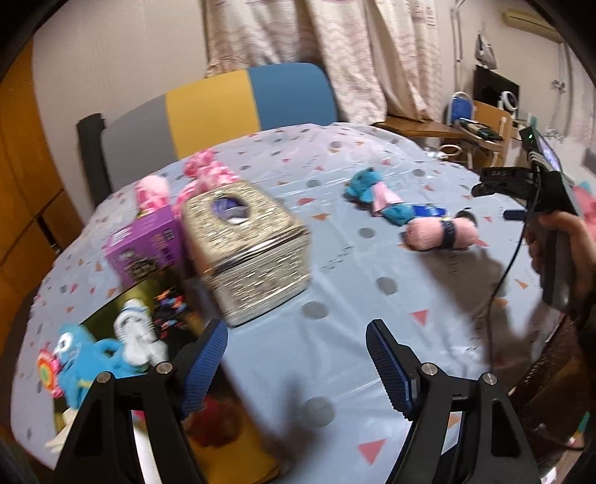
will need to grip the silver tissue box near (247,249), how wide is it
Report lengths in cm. ~10.8cm
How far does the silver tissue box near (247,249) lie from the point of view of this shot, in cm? ~20.3cm
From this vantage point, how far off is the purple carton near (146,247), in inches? ~10.1in
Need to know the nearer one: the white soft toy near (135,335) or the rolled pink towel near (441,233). the white soft toy
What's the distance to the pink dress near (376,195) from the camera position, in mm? ~385mm
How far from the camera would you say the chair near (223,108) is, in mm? ~757mm
